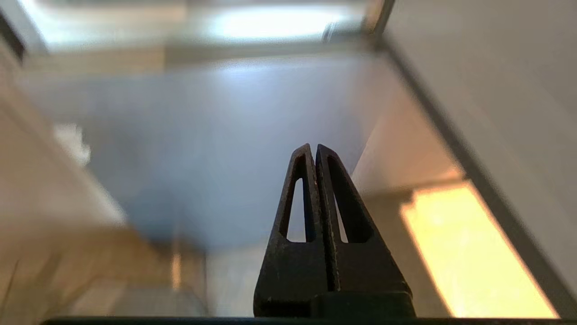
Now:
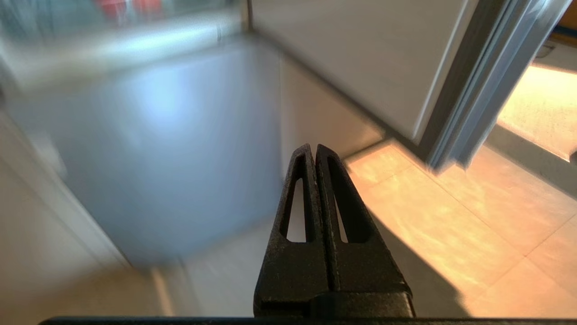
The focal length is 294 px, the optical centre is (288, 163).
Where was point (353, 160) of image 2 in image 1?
[423, 193]
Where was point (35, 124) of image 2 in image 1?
[63, 103]
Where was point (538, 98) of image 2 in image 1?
out of view
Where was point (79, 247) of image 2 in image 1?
[105, 212]
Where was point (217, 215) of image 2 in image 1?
[254, 219]
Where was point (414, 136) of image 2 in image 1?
out of view
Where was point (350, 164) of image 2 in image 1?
[419, 197]
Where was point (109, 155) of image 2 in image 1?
[148, 149]
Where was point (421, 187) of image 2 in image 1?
[494, 252]
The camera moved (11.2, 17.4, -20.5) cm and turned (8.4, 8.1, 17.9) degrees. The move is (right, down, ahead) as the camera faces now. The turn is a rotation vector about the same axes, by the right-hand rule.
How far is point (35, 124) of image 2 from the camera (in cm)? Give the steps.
In image 1: (63, 103)
Lens distortion: small
Without the rotation = (63, 103) rotated by (-8.4, -8.1, -17.9) degrees = (-12, 229)
Shift in y = 229 − 124 = 105 px
Pixels from centre = 229 − 163 = 66 px
Depth = (focal length × move down − pixels from centre × move ahead) ÷ shift = (294 × 17.4 − 66 × (-20.5)) ÷ 105 = (5115.6 − (-1353)) ÷ 105 = 6468.6 ÷ 105 = 61.6 cm
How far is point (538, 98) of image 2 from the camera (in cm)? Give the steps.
In image 1: out of view, so can't triangulate
Estimated depth ≈ 46.0 cm
